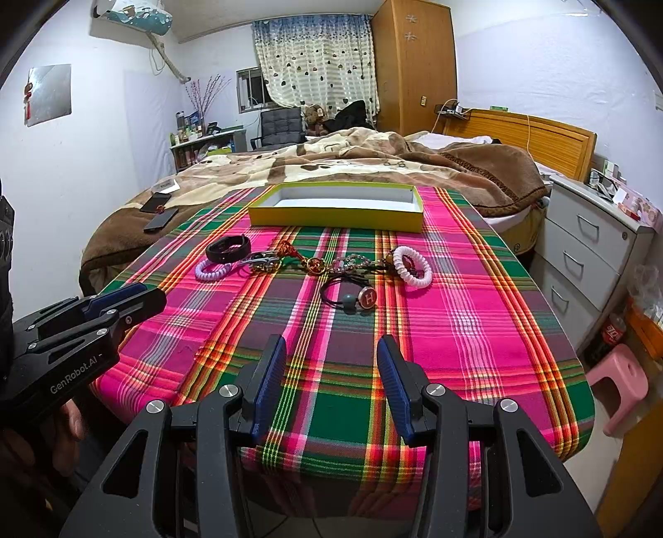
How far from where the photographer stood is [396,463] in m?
0.12

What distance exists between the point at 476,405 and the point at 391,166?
115.8 centimetres

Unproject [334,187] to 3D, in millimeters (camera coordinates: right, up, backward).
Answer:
(9, 185, -501)

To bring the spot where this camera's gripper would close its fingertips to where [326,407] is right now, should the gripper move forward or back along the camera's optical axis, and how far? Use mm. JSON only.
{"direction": "forward", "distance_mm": 27}

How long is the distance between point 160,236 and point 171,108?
95.70 inches

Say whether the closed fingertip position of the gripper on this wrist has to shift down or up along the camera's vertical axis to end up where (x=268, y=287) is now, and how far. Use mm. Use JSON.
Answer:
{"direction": "up", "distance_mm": 26}

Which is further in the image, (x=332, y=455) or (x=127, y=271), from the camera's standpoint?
(x=127, y=271)

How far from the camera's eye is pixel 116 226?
0.61 metres

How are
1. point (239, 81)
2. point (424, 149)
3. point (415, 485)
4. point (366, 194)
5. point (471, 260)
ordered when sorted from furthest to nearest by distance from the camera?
point (239, 81) → point (424, 149) → point (366, 194) → point (471, 260) → point (415, 485)

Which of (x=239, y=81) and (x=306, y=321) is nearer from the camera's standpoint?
(x=306, y=321)

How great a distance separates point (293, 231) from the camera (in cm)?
38.4

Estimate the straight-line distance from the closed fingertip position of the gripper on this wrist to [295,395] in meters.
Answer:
0.06

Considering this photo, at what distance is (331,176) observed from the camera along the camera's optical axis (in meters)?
0.87

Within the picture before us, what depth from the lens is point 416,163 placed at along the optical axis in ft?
3.41

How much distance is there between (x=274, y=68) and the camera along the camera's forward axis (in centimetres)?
203.4

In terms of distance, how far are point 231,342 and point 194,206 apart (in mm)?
659

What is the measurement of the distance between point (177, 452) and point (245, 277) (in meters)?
0.25

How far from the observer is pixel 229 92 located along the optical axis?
2151 millimetres

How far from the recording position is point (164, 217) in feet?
2.23

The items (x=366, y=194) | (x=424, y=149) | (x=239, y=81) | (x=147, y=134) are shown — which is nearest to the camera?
(x=366, y=194)

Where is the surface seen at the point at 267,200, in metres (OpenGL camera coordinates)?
(-0.120, 0.150, -0.468)

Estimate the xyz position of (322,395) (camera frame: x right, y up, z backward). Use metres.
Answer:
(-0.005, -0.082, -0.165)

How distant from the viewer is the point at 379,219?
1.203 feet

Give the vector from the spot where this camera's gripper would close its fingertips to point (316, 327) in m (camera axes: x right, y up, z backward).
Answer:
(-0.013, -0.008, -0.091)

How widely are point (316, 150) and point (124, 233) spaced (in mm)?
1132

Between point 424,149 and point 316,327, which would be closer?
point 316,327

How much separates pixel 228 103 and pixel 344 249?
9.662ft
